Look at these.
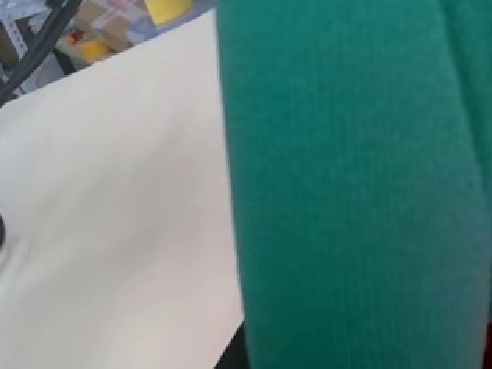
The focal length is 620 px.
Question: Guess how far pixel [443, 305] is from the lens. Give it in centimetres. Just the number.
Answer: 5.2

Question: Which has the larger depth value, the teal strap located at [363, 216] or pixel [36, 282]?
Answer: pixel [36, 282]

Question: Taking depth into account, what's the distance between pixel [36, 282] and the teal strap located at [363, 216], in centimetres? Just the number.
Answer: 39.3

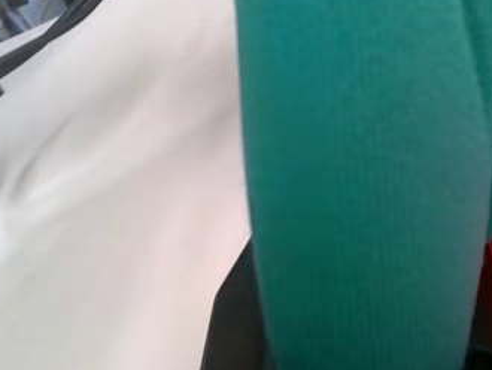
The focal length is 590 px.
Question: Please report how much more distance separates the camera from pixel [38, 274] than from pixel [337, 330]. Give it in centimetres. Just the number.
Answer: 30.4

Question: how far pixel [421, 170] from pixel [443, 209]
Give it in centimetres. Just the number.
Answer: 0.4

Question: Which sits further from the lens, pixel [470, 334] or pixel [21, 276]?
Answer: pixel [21, 276]

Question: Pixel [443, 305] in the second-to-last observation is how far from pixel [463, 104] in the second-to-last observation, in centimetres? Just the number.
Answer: 1.8

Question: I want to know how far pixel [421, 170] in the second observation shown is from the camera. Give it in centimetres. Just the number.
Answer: 5.1

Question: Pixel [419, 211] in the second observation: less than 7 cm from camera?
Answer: yes

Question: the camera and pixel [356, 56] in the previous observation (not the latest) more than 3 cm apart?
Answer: yes

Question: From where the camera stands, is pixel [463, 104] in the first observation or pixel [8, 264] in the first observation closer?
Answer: pixel [463, 104] in the first observation

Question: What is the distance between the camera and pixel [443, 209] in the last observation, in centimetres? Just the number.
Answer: 5.2

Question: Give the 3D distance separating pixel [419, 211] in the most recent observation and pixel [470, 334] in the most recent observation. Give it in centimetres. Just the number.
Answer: 1.6

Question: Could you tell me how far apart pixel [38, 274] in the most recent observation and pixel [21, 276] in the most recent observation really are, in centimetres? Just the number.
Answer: 1.0

